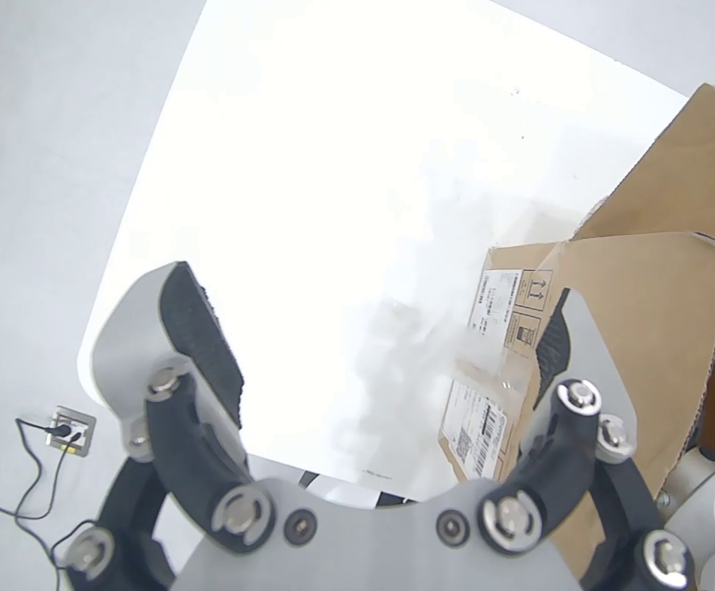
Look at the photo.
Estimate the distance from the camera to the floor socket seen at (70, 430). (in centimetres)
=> 102.7 cm.
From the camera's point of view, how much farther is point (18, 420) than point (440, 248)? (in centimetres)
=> 60.4 cm.
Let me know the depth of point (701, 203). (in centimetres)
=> 21.3 cm.
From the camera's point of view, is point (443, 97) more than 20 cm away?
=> Yes.
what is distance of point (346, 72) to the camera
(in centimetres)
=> 39.2 cm.
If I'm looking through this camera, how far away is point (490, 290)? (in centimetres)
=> 37.0 cm.
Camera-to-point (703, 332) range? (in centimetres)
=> 14.1 cm.
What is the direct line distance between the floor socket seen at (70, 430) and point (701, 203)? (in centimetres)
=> 138.8 cm.
